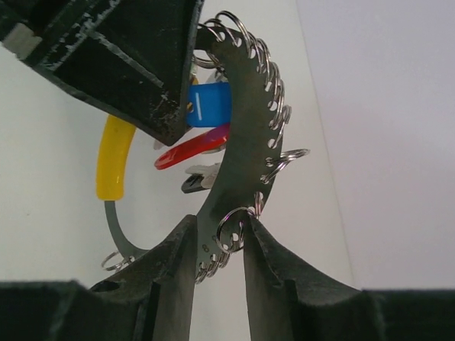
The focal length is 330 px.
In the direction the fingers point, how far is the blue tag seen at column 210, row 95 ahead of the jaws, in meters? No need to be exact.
0.05 meters
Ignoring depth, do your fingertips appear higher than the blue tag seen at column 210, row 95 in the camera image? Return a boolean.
False
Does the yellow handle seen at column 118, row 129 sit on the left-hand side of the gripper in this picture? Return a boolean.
True
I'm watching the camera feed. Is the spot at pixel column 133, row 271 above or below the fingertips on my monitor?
Below
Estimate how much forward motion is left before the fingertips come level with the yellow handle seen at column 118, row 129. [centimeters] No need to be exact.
4 centimeters
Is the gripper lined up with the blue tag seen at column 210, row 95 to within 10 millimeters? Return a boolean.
False
